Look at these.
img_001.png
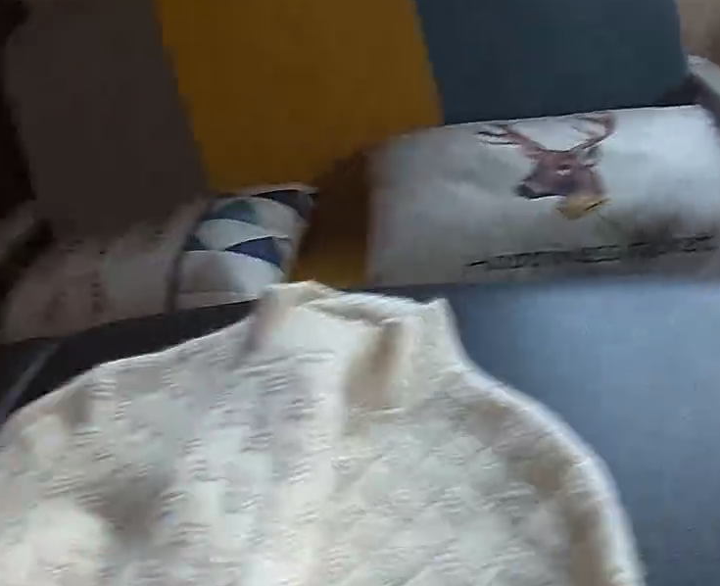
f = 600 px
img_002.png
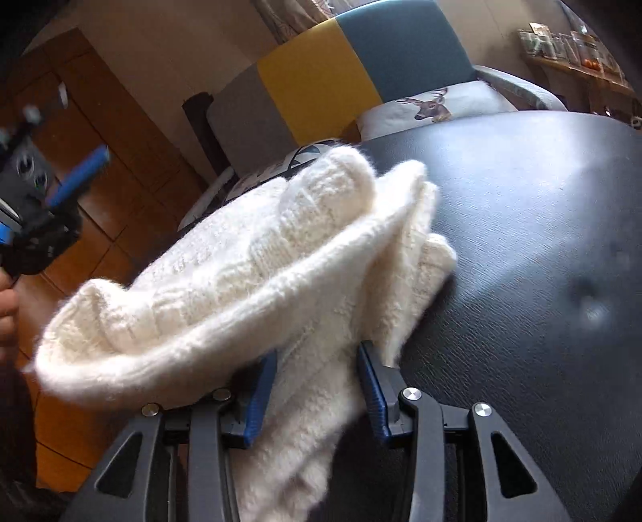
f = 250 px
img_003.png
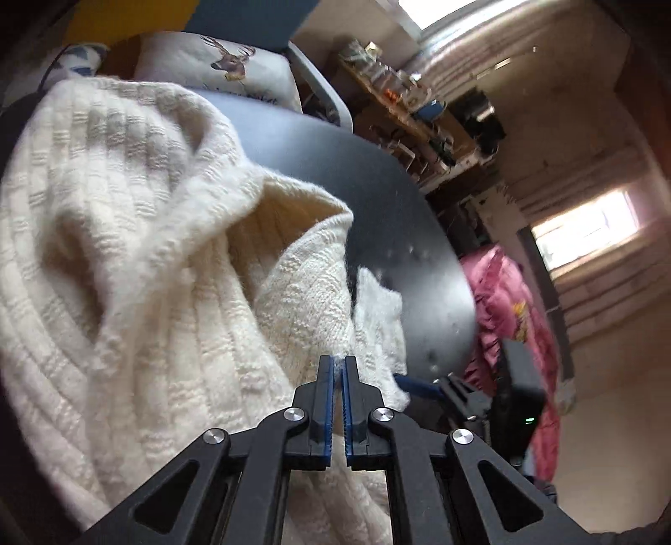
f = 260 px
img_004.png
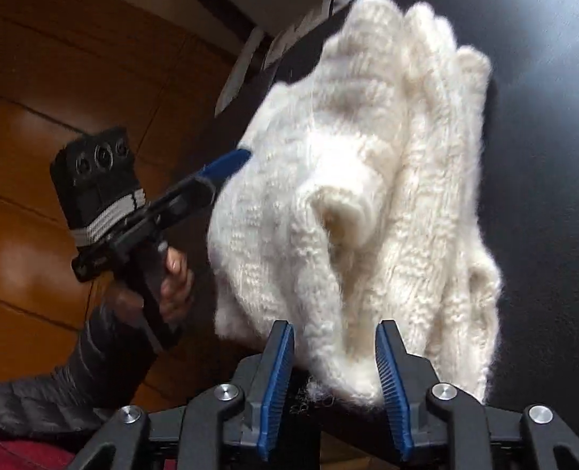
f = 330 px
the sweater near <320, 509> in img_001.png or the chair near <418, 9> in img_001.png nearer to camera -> sweater
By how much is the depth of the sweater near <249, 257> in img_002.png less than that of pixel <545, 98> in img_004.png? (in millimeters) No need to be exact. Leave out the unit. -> 56
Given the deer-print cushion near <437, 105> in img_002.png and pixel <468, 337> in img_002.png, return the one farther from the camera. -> deer-print cushion near <437, 105> in img_002.png
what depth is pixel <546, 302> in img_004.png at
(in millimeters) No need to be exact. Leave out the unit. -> 128
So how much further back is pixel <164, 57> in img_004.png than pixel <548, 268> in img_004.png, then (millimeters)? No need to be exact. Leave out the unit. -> 1254
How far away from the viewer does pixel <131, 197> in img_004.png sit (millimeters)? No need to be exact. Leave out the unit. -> 257
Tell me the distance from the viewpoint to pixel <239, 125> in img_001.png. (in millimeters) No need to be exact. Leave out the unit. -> 879
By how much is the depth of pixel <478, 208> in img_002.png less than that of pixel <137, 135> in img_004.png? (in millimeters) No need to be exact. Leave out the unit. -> 1158
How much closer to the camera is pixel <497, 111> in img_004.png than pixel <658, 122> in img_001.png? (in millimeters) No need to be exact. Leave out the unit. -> 474
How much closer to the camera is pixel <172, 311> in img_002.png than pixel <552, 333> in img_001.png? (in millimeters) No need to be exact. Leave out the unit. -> 236
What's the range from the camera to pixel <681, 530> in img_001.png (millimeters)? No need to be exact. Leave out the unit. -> 209
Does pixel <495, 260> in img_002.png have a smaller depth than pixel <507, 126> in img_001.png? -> Yes
